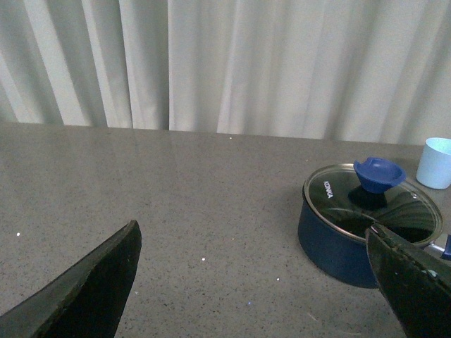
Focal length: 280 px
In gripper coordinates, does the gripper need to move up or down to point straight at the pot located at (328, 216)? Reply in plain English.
Move the gripper down.

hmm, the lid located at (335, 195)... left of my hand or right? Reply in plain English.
My answer: right.

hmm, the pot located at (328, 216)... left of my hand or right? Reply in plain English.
My answer: right.

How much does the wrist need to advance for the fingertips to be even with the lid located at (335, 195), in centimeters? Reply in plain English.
Approx. 23.1 centimetres.

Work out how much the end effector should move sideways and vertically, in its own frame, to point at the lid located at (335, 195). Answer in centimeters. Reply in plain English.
Go 13.9 centimetres right and 14.3 centimetres down.

